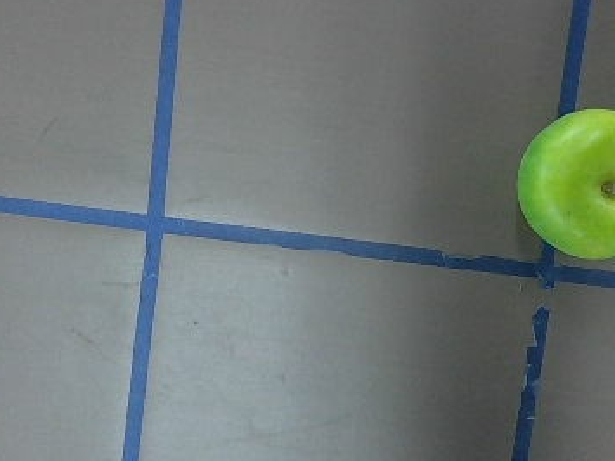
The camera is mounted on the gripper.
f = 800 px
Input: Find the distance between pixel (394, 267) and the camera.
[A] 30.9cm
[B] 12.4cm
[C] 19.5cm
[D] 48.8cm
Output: D
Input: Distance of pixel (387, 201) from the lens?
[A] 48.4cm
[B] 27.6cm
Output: A
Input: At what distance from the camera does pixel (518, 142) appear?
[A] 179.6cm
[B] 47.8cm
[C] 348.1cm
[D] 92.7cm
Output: B
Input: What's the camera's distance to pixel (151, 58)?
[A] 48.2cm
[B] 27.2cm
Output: A
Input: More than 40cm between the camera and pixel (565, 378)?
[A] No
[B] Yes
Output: B
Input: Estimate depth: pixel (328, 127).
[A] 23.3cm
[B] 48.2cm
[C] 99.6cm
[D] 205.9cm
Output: B
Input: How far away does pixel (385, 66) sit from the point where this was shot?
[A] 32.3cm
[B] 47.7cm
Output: B
